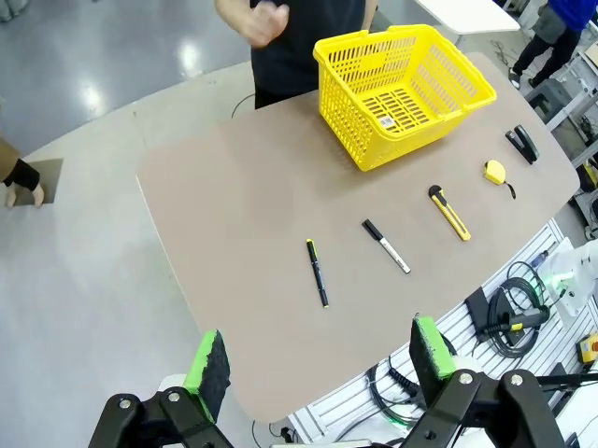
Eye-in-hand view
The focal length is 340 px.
### From the viewpoint of this shot, is the surface at (385,407) under 380 mm away?
no

### Judge whether the surface at (481,147) lies more than 500 mm away from the camera.
yes

### Tell me the distance from the camera to the surface at (121,284). Use mm.
roughly 1394 mm

### What depth would a depth sensor at the camera report for the surface at (55,249)? Use mm.
roughly 1395 mm

### Where along the depth axis is the surface at (348,315), counting from the camera? Use mm.
roughly 608 mm

### If you stretched a string from the surface at (385,407) straight to the surface at (481,147), how long would it be? Use mm.
roughly 696 mm

